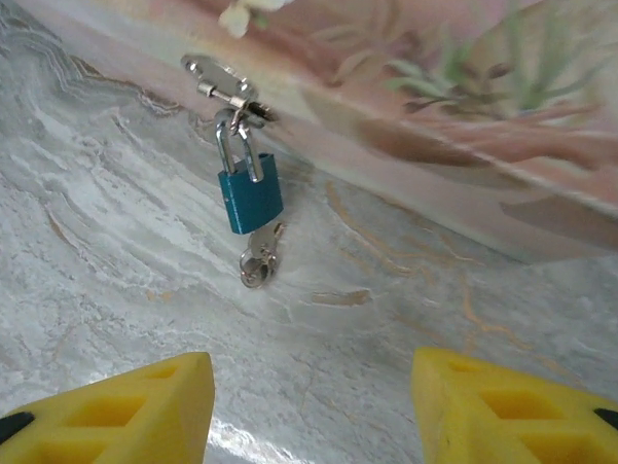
### Find the offset of the silver hasp at (222, 76) from the fingertip point, expressed in the gripper frame.
23 mm left, then 61 mm up, then 40 mm forward

### In the wrist cam, what up/down offset separates the end effector's pointing axis from the padlock at (250, 202)?
13 mm up

### Where's the padlock at (250, 202) relative to the claw, left or right?
left

### To get my fingers lined up with the key at (258, 261), which way and how far do I move sideways?
22 mm left

### Distance from the jaw tips to the key at (258, 261) along the approach axis?
79 mm

### What is the projected distance from the fingertips to the padlock at (250, 202) along the approach direction?
69 mm

